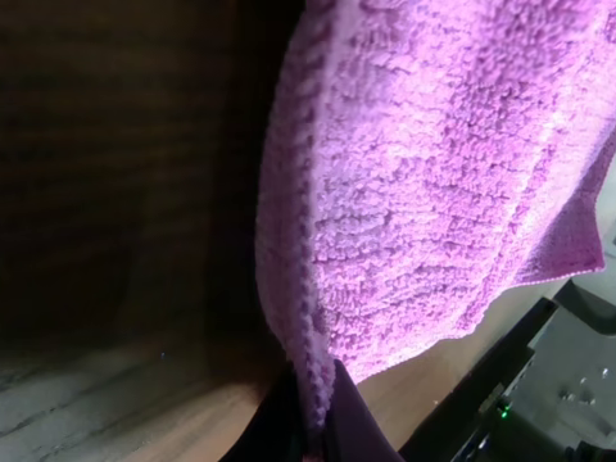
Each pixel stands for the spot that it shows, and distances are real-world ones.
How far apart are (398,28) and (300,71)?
22 millimetres

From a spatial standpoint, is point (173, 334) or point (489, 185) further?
point (489, 185)

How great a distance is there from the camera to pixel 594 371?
9.061ft

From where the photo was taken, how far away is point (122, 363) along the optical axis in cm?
6.5

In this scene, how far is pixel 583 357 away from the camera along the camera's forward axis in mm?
2813

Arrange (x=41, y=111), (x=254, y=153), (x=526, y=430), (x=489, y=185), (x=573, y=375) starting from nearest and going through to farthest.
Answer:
(x=41, y=111), (x=254, y=153), (x=489, y=185), (x=526, y=430), (x=573, y=375)

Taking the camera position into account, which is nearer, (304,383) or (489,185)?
(304,383)

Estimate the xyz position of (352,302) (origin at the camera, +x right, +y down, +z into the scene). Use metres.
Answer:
(0.011, 0.017, 0.100)

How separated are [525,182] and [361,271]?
0.283 feet

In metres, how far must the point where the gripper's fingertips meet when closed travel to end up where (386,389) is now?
0.115

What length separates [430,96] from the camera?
0.276ft

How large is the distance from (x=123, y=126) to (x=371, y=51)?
40mm

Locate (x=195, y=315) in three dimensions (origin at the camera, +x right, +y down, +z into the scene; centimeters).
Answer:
(-1.9, 1.4, 7.1)

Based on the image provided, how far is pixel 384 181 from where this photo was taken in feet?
0.285

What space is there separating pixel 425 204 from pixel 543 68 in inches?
1.95

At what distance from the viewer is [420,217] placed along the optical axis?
105 mm

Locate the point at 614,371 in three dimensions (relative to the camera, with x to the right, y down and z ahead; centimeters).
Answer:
(202.3, 93.0, 271.5)

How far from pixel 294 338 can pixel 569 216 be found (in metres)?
0.228

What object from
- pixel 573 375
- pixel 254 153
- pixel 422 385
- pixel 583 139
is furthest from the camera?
pixel 573 375

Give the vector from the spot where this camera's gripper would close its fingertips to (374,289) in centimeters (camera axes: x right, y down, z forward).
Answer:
(1.7, -1.9, 1.0)

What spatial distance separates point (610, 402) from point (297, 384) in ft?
11.295

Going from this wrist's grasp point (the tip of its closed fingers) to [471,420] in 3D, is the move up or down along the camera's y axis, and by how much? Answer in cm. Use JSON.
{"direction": "down", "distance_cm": 11.9}

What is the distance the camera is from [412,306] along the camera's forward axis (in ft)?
0.409

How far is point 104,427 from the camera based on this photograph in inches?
2.71

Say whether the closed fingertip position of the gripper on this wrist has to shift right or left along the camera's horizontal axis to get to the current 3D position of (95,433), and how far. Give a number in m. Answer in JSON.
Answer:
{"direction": "left", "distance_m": 0.034}

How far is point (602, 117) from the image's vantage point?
19.8cm

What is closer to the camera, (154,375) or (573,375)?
(154,375)
